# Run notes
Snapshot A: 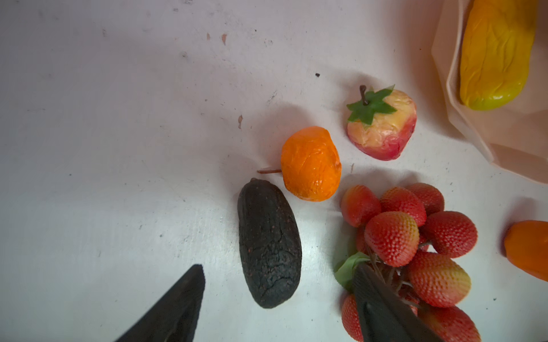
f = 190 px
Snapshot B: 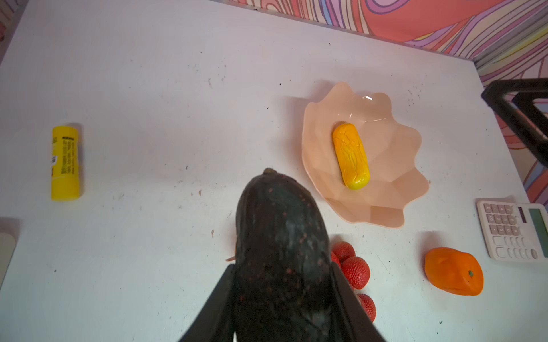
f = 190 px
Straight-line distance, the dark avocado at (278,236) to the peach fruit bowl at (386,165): 15 in.
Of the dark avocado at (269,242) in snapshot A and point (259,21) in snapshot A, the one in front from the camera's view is the dark avocado at (269,242) in snapshot A.
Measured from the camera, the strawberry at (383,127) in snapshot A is 6 in away.
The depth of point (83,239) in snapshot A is 6 in.
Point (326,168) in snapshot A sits 5 in from the camera.
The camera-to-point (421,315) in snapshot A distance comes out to 6 in.
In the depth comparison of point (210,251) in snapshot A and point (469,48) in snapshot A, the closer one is point (210,251) in snapshot A.
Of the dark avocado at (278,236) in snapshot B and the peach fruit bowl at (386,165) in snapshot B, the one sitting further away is the peach fruit bowl.
